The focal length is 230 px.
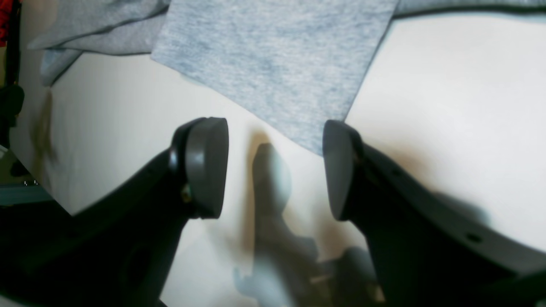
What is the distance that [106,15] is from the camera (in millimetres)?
234

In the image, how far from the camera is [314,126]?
5.11 inches

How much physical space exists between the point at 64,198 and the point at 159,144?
291 mm

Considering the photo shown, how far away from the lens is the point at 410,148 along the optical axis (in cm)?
10.4

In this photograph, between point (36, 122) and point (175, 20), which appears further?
point (36, 122)

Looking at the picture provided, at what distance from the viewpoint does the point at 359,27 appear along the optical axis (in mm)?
115

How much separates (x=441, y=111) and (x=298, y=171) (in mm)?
73

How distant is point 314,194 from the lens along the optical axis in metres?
0.130

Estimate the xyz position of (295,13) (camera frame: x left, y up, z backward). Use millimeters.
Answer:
(-12, 81, -133)

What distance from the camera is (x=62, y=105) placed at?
36.7 centimetres

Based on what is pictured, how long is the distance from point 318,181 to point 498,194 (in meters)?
0.073

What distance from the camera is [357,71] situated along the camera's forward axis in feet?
0.381

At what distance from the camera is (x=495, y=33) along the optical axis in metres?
0.088

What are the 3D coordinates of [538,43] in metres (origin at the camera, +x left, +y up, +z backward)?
(-0.094, 0.039, -0.081)

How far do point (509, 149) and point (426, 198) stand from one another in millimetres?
53

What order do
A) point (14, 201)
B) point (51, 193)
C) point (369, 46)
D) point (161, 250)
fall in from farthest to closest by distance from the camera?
point (14, 201) > point (51, 193) > point (369, 46) > point (161, 250)

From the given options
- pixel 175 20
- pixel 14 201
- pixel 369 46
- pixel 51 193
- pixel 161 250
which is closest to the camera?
pixel 161 250

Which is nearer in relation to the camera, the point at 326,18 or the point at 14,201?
the point at 326,18

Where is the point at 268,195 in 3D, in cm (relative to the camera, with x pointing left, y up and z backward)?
(0.4, -2.7, -14.8)

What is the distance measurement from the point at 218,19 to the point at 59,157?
15.47 inches

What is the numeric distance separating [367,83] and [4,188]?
3.507 ft

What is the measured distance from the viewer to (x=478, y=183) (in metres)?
0.091

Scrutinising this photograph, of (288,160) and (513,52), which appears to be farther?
(288,160)
